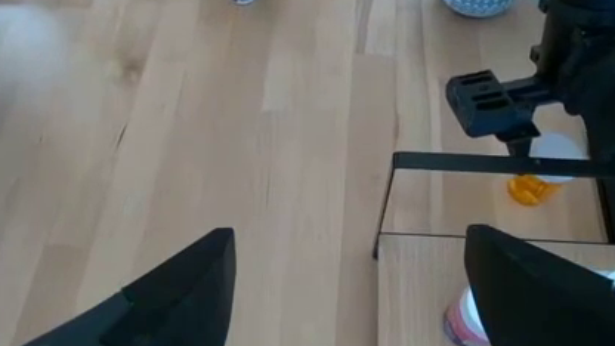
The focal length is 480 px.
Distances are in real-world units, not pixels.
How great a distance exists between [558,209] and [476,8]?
0.24m

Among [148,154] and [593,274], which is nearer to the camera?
[593,274]

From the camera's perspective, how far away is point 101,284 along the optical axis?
43.8 cm

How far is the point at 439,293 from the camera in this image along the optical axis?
373 mm

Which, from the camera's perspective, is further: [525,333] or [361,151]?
[361,151]

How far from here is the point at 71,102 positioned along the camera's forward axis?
1.750 ft

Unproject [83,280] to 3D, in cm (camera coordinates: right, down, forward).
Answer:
(-20.6, 9.8, 44.1)

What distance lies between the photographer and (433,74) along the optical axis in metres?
0.52

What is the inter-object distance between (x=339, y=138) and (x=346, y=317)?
179 millimetres

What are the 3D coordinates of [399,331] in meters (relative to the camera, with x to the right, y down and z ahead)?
(0.070, 0.120, 0.362)

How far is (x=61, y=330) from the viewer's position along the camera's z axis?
62mm

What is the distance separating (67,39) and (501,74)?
50.7 centimetres

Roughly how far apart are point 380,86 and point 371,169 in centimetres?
10.2

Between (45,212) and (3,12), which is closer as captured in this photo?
(45,212)

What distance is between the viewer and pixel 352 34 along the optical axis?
1.828 ft

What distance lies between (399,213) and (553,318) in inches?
15.02

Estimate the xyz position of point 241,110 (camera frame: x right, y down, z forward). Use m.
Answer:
(-0.070, -0.067, 0.516)

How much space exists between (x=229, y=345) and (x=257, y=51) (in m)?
0.32

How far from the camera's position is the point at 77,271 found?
44.5 centimetres

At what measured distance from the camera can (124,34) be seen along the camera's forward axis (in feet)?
1.89

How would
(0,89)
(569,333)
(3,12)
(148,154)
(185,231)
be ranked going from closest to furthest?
(569,333)
(185,231)
(148,154)
(0,89)
(3,12)

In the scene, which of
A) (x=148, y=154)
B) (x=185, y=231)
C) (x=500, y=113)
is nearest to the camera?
(x=500, y=113)

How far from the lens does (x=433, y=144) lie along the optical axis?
48.6 cm
